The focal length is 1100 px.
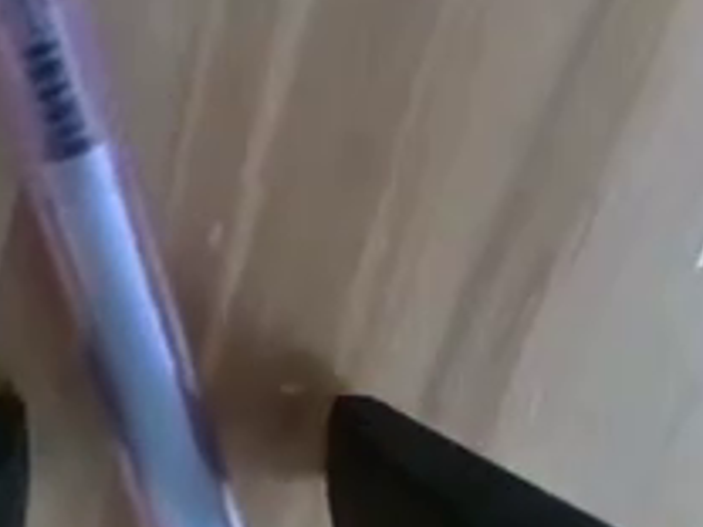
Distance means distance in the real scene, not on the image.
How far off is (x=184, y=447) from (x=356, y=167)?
0.101ft

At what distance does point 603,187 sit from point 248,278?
3.4 centimetres

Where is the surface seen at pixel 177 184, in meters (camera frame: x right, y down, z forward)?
(-0.016, -0.007, 0.098)

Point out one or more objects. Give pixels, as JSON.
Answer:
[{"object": "clear lilac pen", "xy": [116, 373]}]

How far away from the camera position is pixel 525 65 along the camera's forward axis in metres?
0.104

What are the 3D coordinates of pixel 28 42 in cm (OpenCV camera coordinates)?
(-2.7, -1.9, 9.0)

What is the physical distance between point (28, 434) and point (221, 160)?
1.21 inches

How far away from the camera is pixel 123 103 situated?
0.094m

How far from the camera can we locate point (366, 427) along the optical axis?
101mm

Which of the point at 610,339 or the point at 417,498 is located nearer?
the point at 417,498

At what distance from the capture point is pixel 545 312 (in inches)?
4.40

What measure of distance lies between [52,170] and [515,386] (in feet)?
0.164

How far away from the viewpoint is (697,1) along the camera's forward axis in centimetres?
10.7

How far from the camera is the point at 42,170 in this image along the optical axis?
0.306 ft

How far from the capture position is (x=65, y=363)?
0.326 feet

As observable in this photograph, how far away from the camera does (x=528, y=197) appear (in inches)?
4.24
